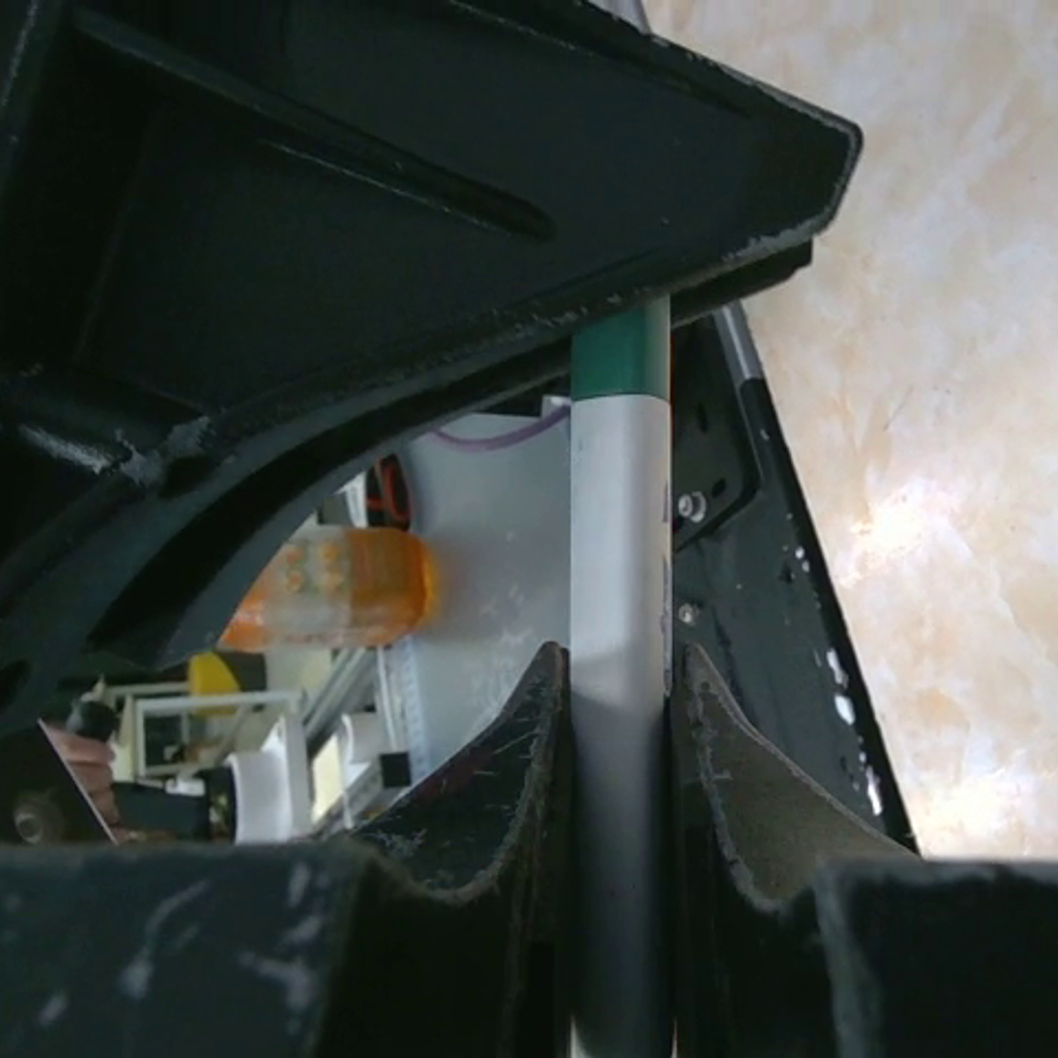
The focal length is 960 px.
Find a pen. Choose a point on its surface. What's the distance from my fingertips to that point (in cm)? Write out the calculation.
Where the fingertips would meet: at (631, 667), depth ≈ 14.9 cm
Pen: at (620, 532), depth ≈ 11.5 cm
Forward = object depth - fingertip depth = 11.5 - 14.9 = -3.4 cm
Right of the fingertips ≈ 0.0 cm
Down from the fingertips ≈ -2.1 cm
Total distance = sqrt(forward^2 + right^2 + down^2) = sqrt((-3.4)^2 + 0.0^2 + (-2.1)^2) = 4.0 cm
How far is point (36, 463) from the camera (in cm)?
10.4
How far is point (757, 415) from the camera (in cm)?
41.0
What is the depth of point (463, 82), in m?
0.10
